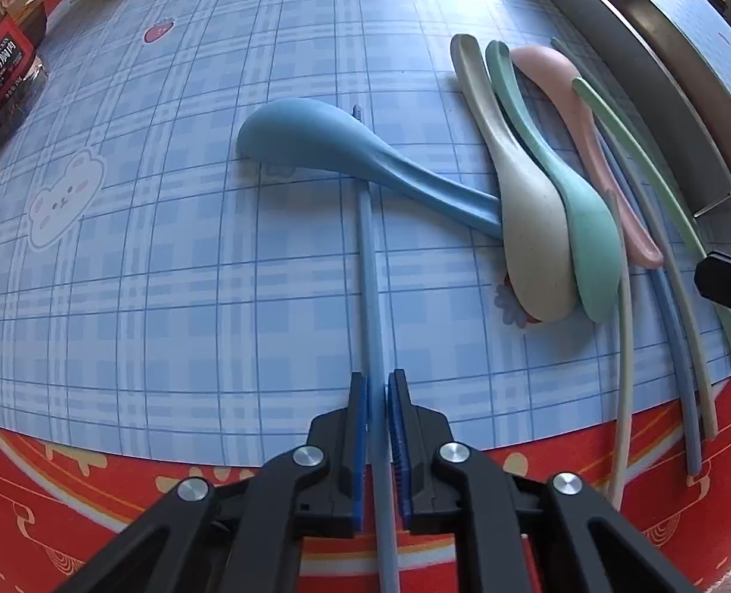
distance camera to pixel (524,561) (meters) = 0.05
distance camera to pixel (135,448) (meters) = 0.12
pixel (571,126)/pixel (311,550) closer to camera = pixel (311,550)
